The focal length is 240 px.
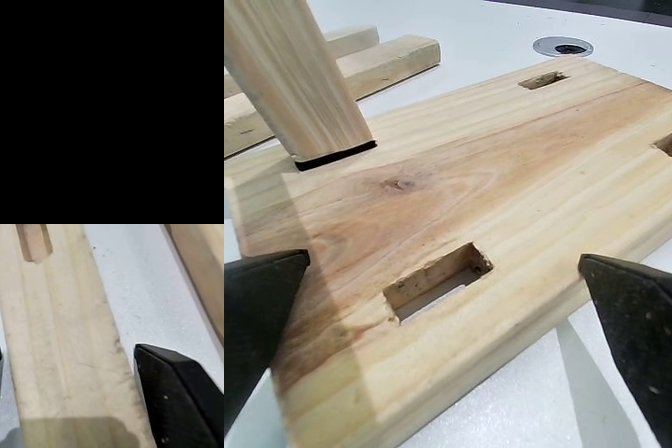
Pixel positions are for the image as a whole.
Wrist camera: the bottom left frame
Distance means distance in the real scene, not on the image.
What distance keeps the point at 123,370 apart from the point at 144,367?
11 mm

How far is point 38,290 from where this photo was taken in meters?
0.09

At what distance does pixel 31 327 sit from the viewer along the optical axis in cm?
8.6

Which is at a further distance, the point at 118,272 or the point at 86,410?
the point at 118,272

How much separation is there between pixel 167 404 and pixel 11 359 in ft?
0.18

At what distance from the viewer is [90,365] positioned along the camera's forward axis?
0.08m

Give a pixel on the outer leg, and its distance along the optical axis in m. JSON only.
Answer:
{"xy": [61, 345], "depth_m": 0.084}

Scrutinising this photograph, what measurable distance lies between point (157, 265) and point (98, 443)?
88 millimetres

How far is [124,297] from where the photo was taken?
0.374 feet

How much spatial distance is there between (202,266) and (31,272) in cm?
7.2

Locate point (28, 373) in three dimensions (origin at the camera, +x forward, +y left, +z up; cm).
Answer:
(7.9, 2.9, -1.3)

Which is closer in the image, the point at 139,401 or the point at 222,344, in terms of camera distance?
the point at 139,401

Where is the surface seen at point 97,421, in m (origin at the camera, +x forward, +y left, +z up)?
(0.074, 0.005, -0.027)

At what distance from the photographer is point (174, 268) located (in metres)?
0.12

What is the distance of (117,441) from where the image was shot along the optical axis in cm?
7.3

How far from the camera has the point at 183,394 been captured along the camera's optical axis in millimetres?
66

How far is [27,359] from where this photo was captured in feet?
0.27
